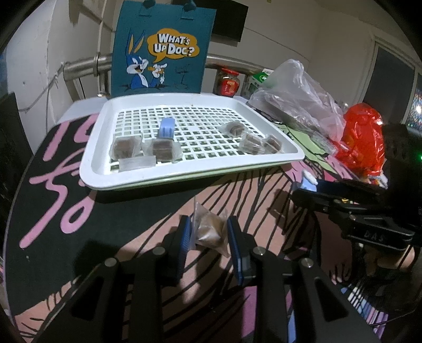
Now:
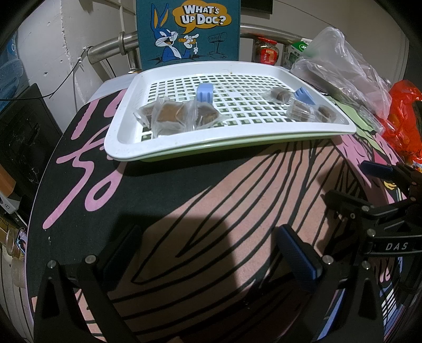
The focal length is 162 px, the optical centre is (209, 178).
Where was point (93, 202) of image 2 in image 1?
[69, 225]
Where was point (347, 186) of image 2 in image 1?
[294, 207]
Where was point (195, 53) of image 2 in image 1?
[161, 82]
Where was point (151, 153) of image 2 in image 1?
[122, 185]
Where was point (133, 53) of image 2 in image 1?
[105, 75]
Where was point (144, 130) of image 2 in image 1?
[112, 161]
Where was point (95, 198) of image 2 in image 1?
[70, 221]
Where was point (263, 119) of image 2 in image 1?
[217, 153]
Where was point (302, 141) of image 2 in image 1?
[252, 171]
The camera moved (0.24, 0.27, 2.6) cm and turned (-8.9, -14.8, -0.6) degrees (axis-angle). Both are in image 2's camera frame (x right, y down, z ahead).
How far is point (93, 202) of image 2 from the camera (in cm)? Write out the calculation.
Same point in image 1: (69, 225)
Lens distortion: too large to triangulate
Estimated depth ≈ 12.3 cm
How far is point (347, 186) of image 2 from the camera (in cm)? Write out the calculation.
Same point in image 1: (294, 207)
Lens distortion: too large to triangulate
Estimated depth ≈ 13.5 cm
